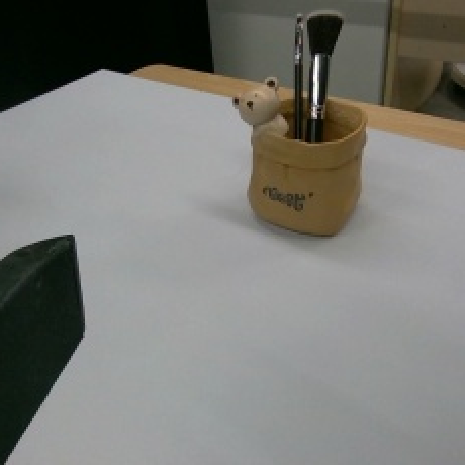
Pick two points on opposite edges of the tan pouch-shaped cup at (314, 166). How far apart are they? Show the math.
Physical span: about 7.2 cm
Opposite edges: (253, 161), (360, 170)
Span in pixels = sqrt((360 - 253)^2 + (170 - 161)^2) = 107 px
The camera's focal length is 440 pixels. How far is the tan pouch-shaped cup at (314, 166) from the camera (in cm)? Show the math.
Depth = focal length * physical span / span in pixels = 440 * 7.2 / 107 = 29.6 cm
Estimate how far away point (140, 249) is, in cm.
32.7
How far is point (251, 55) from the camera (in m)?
1.702
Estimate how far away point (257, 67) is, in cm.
171.8
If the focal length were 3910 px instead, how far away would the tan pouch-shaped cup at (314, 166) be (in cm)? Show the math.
Depth = focal length * physical span / span in pixels = 3910 * 7.2 / 107 = 263.1 cm
